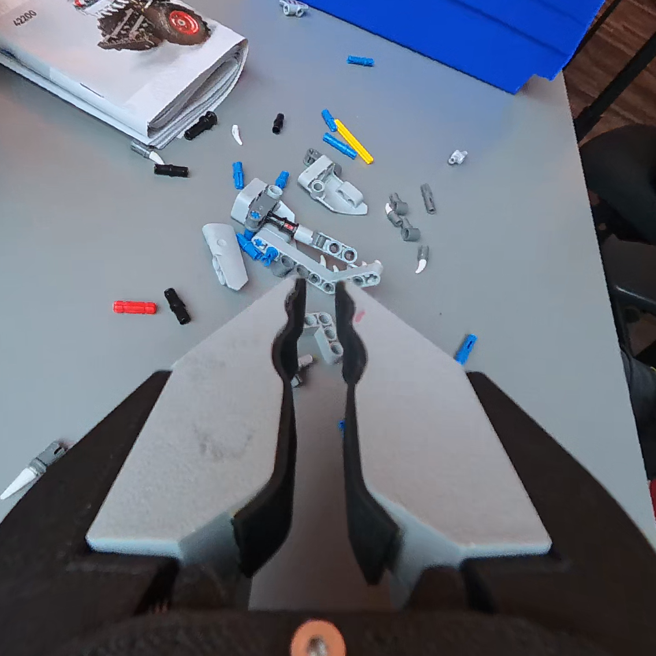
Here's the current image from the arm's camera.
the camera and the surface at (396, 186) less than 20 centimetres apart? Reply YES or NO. NO
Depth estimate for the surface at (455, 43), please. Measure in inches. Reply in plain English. The surface at (455, 43) lies at roughly 16.3 inches from the camera.
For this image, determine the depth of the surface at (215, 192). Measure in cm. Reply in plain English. The z-distance from the camera to the surface at (215, 192) is 24.0 centimetres.
